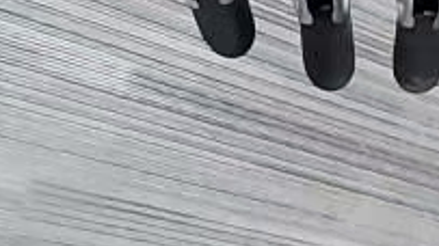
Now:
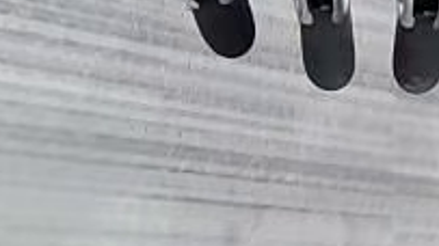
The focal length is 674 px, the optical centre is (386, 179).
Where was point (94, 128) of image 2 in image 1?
[225, 95]
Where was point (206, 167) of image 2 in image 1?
[316, 146]
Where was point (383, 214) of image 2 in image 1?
out of view
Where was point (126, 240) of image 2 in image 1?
[238, 200]
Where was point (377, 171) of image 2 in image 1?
out of view
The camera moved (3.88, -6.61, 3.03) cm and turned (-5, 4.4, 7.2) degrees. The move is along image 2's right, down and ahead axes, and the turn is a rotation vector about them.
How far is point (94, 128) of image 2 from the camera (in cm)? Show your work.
Same point in image 1: (225, 95)
Lens distortion: small
Without the rotation = (225, 95) rotated by (5, -4.4, -7.2) degrees = (153, 57)
Shift in y = 57 - 128 = -71 px
Pixels from centre = 57 - 179 = -122 px
Depth = (focal length × move down - pixels from centre × move ahead) / shift = (674 × (-6.61) - (-122) × 3.03) / (-71) = (-4455.14 - (-369.66)) / (-71) = -4085.48 / (-71) = 57.5 cm
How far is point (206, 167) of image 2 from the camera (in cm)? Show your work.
Same point in image 1: (316, 146)
Lens distortion: small
Without the rotation = (316, 146) rotated by (5, -4.4, -7.2) degrees = (255, 99)
Shift in y = 99 - 167 = -68 px
Pixels from centre = 99 - 179 = -80 px
Depth = (focal length × move down - pixels from centre × move ahead) / shift = (674 × (-6.61) - (-80) × 3.03) / (-68) = (-4455.14 - (-242.4)) / (-68) = -4212.74 / (-68) = 62.0 cm
